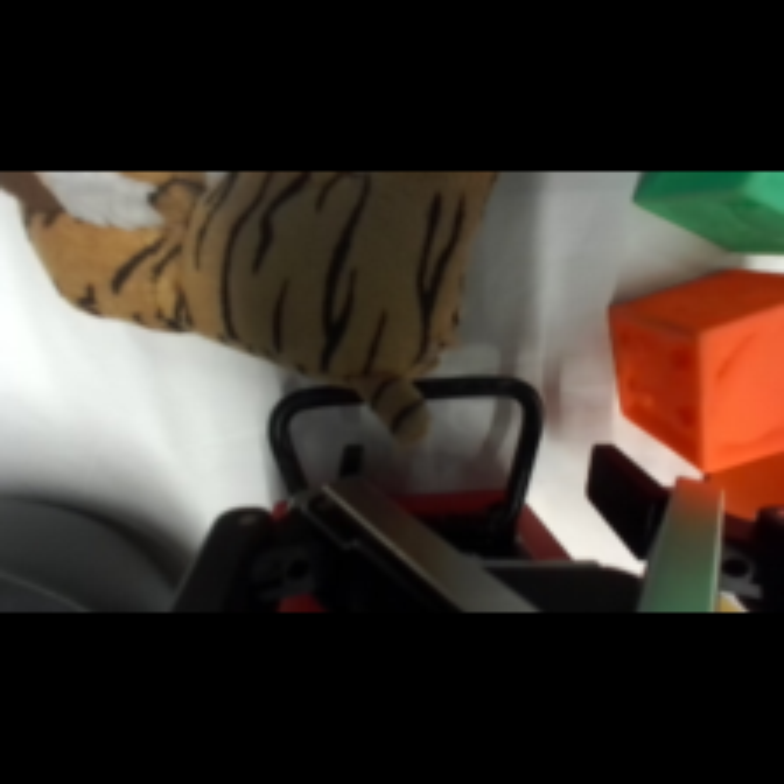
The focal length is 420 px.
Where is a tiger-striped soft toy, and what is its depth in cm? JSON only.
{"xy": [348, 278], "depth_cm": 11.2}
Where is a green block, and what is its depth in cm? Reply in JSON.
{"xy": [736, 211], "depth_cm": 14.0}
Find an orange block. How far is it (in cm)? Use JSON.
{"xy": [698, 365], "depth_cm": 14.7}
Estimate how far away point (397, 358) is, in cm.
12.1
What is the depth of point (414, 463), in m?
0.204
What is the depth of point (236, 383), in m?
0.185
